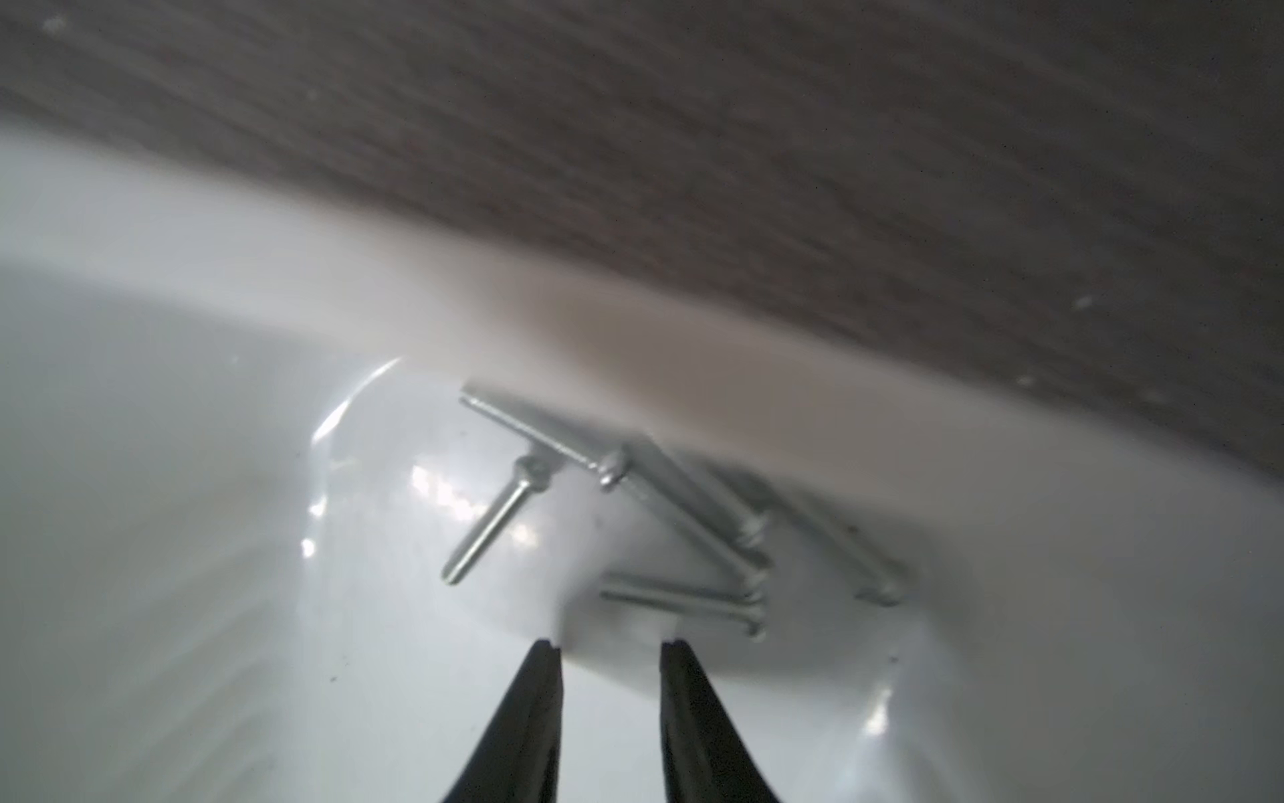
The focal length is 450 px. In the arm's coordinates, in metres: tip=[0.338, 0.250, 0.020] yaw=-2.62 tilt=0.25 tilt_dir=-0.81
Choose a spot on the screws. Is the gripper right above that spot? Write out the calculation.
Screws: at (671, 513)
Where the gripper would land: (624, 645)
Error right in the picture ≈ 0.009 m
Error up in the picture ≈ 0.030 m
Picture right, in the arm's axes = (cos(yaw), sin(yaw)) = (cos(-2.62), sin(-2.62)) = (-0.867, -0.498)
Picture up, in the arm's axes = (-sin(yaw), cos(yaw)) = (0.498, -0.867)
Move = error right × picture right + error up × picture up = 0.009 × (-0.867, -0.498) + 0.030 × (0.498, -0.867) = (0.007, -0.030) m
Goal = tip + move = (0.338, 0.250) + (0.007, -0.030) = (0.345, 0.220) m
Distance to move = √(0.007² + (-0.030)²) = 0.031 m
Lined up (within 0.02 m)? 0.031 ≥ 0.02, so no
